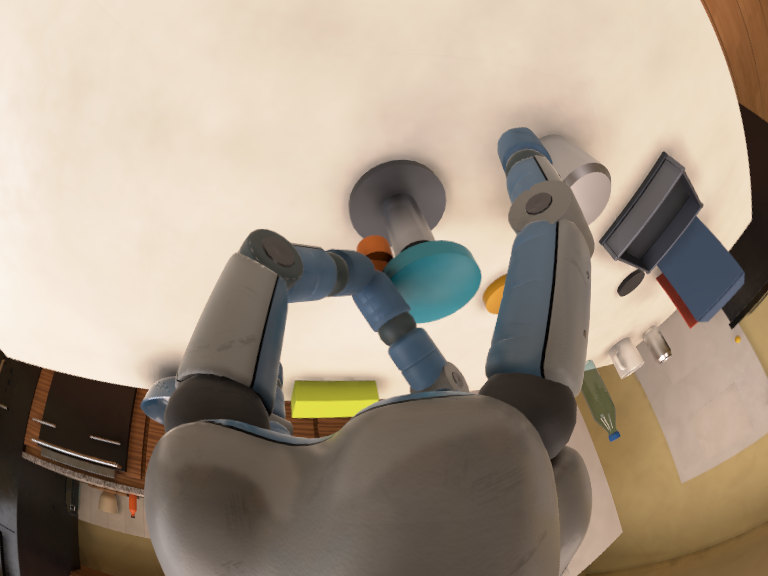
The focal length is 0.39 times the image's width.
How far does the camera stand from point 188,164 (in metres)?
0.164

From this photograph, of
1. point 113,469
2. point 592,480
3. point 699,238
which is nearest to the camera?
point 699,238

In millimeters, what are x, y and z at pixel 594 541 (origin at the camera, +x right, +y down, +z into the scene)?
(1390, 1673, 1114)

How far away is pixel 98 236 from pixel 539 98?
38.0 cm

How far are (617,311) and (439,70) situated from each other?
24.06 inches

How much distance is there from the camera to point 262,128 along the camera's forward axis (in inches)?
6.37

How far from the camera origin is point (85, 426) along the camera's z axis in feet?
3.288

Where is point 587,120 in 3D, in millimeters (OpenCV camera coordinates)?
(174, -143, 187)

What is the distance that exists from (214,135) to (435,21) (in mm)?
156

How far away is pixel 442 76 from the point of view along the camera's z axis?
0.157 meters

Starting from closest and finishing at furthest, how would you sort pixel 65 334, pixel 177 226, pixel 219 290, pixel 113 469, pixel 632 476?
1. pixel 219 290
2. pixel 177 226
3. pixel 65 334
4. pixel 113 469
5. pixel 632 476

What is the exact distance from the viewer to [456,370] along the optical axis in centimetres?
13.9

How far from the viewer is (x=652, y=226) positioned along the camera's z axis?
0.300 meters

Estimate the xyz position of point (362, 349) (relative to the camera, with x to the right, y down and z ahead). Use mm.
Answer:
(-28, 80, 385)

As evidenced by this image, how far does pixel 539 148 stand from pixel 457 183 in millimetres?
130

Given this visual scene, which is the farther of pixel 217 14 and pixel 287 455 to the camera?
pixel 217 14

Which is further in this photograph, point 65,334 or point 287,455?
point 65,334

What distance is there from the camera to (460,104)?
0.568 feet

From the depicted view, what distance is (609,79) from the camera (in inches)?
6.16

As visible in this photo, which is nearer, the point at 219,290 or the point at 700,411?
the point at 219,290

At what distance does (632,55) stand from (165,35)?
1.131 ft

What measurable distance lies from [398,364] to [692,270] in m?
0.541

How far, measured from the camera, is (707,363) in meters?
1.614
